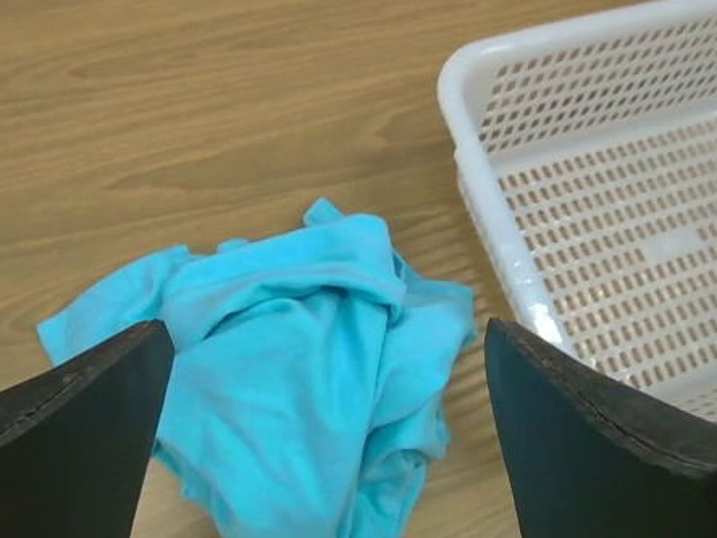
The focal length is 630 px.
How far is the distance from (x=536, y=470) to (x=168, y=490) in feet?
0.96

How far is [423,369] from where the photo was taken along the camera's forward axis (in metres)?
0.31

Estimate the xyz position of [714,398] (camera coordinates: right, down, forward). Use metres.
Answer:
(0.223, 0.081, 0.395)

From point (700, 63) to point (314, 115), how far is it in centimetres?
28.0

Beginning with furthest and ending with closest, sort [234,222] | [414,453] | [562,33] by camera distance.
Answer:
[234,222] > [562,33] > [414,453]

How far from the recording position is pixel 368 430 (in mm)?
304

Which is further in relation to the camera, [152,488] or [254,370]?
[152,488]

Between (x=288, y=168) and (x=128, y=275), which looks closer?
(x=128, y=275)

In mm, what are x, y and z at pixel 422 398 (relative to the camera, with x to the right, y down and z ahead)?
(30, 62, 302)

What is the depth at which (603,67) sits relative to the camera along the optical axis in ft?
1.35

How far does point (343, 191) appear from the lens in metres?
0.43

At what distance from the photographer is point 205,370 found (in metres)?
0.30

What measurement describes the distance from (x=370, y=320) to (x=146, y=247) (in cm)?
16.9

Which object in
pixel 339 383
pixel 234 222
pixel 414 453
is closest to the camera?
pixel 339 383

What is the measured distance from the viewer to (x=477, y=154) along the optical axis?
338 mm

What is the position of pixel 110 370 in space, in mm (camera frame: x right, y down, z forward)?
(-46, 19, 116)

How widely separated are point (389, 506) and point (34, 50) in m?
0.39

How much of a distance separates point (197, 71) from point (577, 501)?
42.2 cm

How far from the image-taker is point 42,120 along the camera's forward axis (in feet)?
1.38

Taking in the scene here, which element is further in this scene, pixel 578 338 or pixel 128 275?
pixel 578 338

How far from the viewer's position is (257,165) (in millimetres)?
432

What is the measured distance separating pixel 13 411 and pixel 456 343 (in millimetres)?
258

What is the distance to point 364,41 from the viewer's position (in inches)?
18.92
